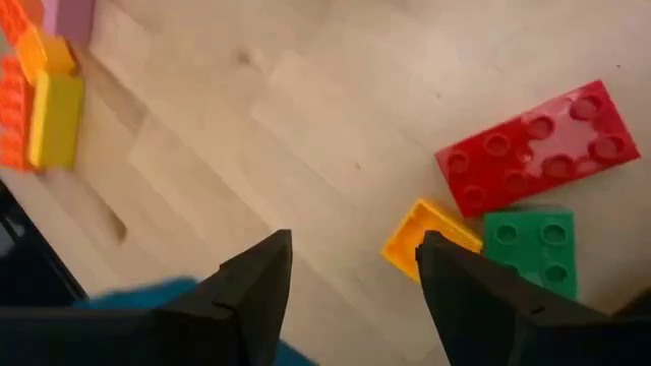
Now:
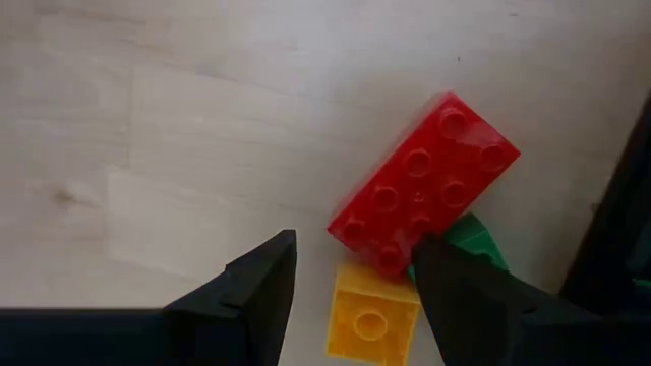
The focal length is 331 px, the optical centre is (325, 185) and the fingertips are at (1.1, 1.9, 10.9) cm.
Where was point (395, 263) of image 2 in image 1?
[476, 200]
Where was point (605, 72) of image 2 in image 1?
out of view
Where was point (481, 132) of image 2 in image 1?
[610, 121]
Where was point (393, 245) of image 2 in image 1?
[483, 186]
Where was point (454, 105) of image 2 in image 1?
[598, 90]
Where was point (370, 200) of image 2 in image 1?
[484, 141]
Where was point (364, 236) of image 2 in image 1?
[462, 169]
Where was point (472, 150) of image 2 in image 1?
[595, 132]
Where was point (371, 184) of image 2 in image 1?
[491, 130]
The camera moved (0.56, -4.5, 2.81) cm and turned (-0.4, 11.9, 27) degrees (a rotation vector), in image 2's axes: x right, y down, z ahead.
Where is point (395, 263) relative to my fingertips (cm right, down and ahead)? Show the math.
Match in image 1: (476, 200)
Lens distortion: small
With the camera's turn undone = (476, 200) rotated by (0.4, -11.9, -27) degrees = (392, 147)
Parallax in y = 147 - 263 = -116 px
Pixels from centre = 147 - 185 = -38 px
Depth = (focal length * move down - pixels from centre * move ahead) / parallax = (331 * (-4.5) - (-38) * 2.81) / (-116) = (-1489.5 - (-106.78)) / (-116) = -1382.72 / (-116) = 11.9 cm
Right of the camera = (x - centre x) * depth / focal length = (395 - 325) * 11.9 / 331 = 2.5 cm
Down from the camera = (y - centre y) * depth / focal length = (263 - 185) * 11.9 / 331 = 2.8 cm
Offset = (right, down, depth) - fingertips = (2.5, 2.8, 11.9) - (1.1, 1.9, 10.9) = (1.4, 0.9, 1.0) cm
Between the fingers? maybe
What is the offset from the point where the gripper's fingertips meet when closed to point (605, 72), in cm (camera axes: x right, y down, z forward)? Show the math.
Match in image 1: out of view, so can't triangulate
Depth ≈ 11.3 cm
Right of the camera = (x - centre x) * depth / focal length = (605 - 325) * 11.3 / 331 = 9.6 cm
Down from the camera = (y - centre y) * depth / focal length = (72 - 185) * 11.3 / 331 = -3.9 cm
Offset = (right, down, depth) - fingertips = (9.6, -3.9, 11.3) - (1.1, 1.9, 10.9) = (8.5, -5.8, 0.4) cm
Between the fingers? no
